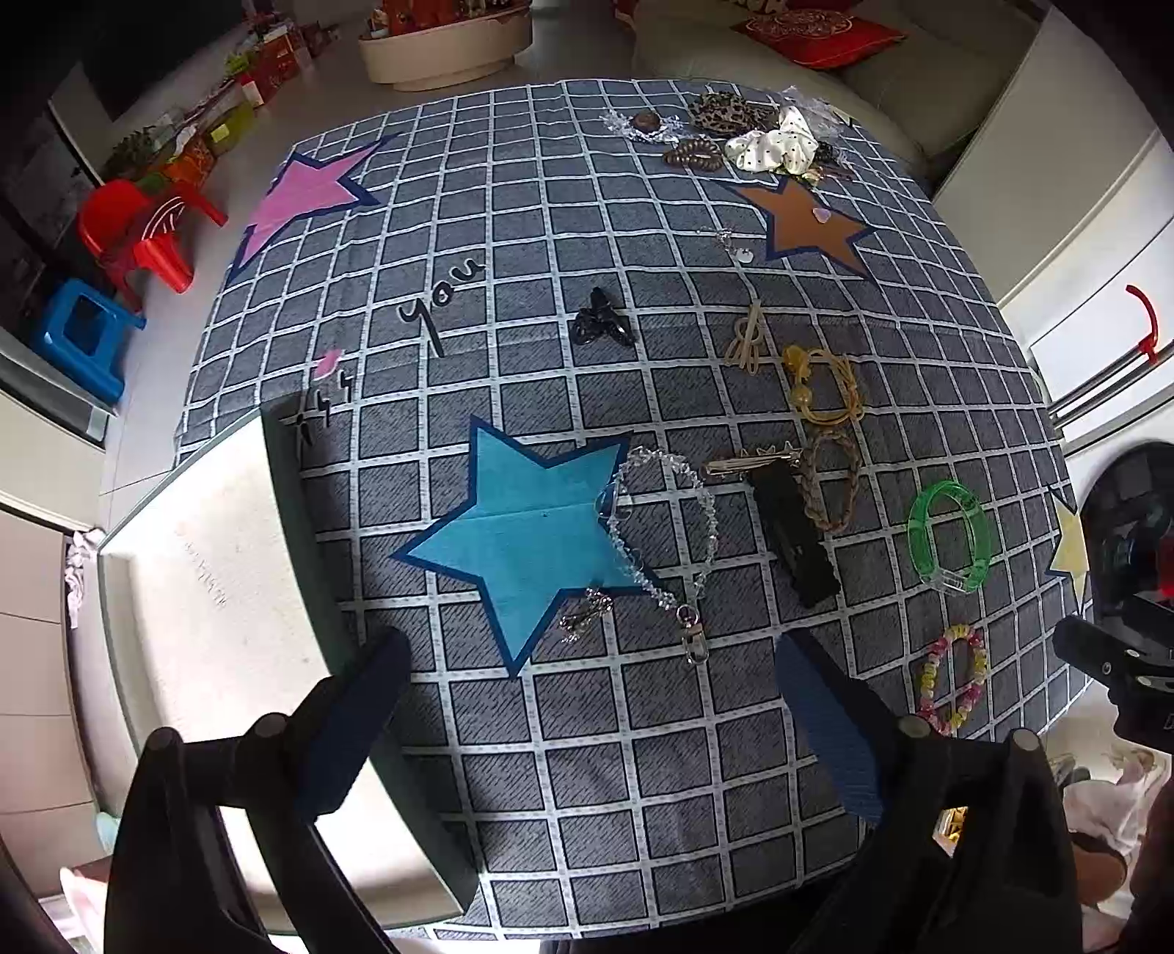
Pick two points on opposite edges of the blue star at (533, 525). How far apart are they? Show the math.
Physical size: about 10.5 cm
Edges: (475, 583), (622, 438)
Size in the image = sqrt((622 - 475)^2 + (583 - 438)^2) = 206 px
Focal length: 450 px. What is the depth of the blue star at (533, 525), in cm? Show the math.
Depth = focal length * physical size / size in the image = 450 * 10.5 / 206 = 22.9 cm
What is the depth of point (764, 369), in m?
0.252
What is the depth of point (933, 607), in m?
0.215
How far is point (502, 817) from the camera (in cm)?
18.4
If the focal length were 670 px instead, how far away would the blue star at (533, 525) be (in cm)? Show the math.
Depth = focal length * physical size / size in the image = 670 * 10.5 / 206 = 34.2 cm
